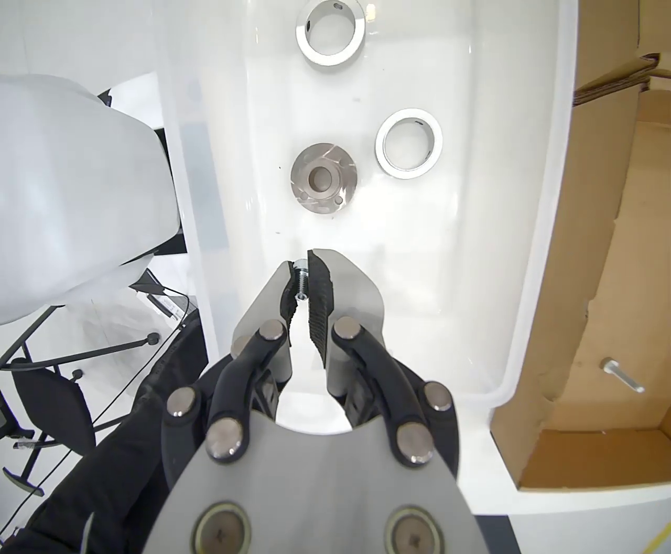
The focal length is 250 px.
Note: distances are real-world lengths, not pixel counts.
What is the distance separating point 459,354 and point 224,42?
0.341 m

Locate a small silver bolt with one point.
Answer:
(300,284)

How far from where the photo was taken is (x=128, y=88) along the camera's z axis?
0.791 metres

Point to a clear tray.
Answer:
(533, 247)

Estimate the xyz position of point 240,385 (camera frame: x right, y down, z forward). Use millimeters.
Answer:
(-23, 32, 69)

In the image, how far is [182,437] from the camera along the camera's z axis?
0.201ft

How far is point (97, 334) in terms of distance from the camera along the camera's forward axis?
1.337m

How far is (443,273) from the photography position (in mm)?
222

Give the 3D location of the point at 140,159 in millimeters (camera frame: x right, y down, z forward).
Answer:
(-193, -116, 260)

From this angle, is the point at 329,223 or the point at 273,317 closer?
the point at 273,317

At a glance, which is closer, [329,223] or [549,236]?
[549,236]

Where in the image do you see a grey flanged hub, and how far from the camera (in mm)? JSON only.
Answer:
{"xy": [323, 178], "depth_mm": 194}

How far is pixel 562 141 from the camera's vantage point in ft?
0.331

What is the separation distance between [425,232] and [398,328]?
0.321ft

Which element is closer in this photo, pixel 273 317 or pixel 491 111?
pixel 273 317

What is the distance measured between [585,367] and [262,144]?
14.67 inches

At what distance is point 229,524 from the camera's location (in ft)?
0.144

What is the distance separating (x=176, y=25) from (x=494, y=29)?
0.209 meters

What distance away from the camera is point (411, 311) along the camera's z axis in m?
0.240

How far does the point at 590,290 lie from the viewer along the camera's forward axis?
148 millimetres
